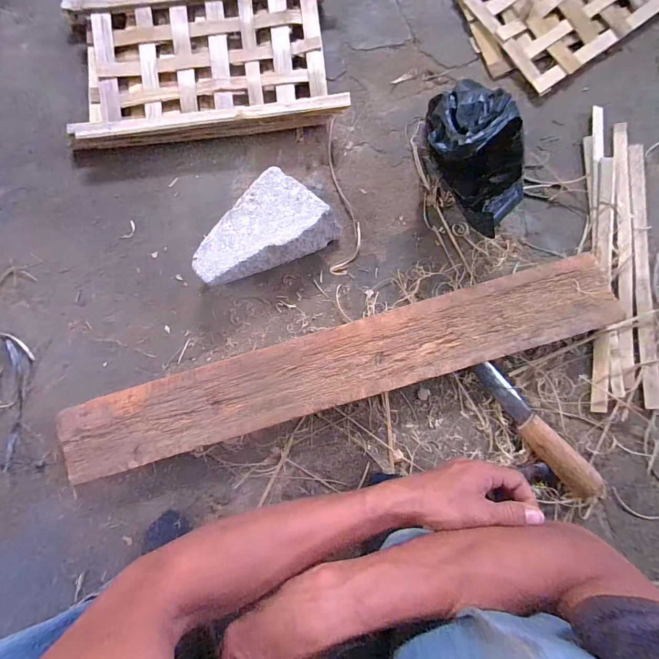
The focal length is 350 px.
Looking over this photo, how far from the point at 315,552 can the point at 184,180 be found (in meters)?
0.559

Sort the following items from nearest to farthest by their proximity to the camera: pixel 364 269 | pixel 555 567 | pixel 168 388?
pixel 555 567
pixel 168 388
pixel 364 269

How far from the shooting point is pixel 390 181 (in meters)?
0.569

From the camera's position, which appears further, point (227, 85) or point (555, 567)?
point (227, 85)

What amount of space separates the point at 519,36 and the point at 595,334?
497 mm

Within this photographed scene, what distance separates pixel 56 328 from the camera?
21.48 inches

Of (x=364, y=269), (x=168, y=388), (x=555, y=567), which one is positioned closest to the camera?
(x=555, y=567)

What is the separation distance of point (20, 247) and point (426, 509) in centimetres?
70.5

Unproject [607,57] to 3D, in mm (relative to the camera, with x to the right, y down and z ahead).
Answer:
(459, -448, 569)

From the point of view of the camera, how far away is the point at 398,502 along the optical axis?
30.9cm

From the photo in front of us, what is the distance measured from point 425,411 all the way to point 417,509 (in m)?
0.242

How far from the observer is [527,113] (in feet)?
1.851

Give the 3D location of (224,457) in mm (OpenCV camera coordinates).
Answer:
(-162, 197, 533)

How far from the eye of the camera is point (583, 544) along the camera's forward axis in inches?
11.05

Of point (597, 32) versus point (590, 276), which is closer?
point (590, 276)

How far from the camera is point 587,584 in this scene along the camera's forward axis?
0.247 meters

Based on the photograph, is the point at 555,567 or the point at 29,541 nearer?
the point at 555,567

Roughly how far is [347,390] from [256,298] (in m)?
0.204

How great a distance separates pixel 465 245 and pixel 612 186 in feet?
0.820

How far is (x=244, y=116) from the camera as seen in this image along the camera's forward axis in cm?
53.0

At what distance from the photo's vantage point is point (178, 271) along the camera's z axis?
56.0 centimetres

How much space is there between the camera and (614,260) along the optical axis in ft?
1.789

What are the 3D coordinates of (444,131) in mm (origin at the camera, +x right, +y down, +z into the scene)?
(149, -256, 447)
